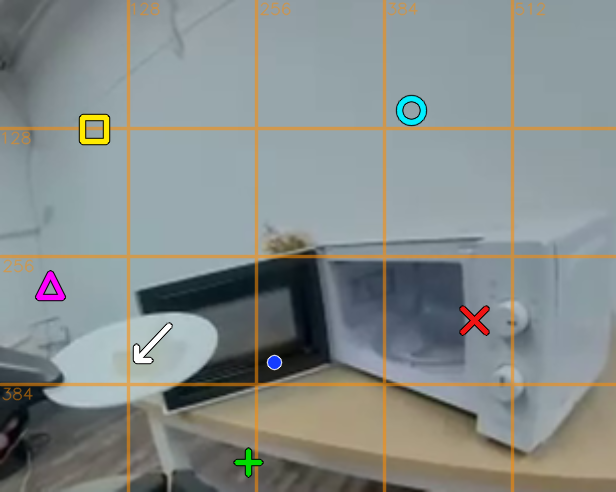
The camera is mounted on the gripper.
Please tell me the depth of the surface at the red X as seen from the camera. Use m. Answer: 0.46m
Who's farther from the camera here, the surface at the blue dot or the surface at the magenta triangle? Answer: the surface at the magenta triangle
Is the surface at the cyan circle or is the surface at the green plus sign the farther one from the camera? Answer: the surface at the green plus sign
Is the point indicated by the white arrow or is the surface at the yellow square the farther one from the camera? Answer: the surface at the yellow square
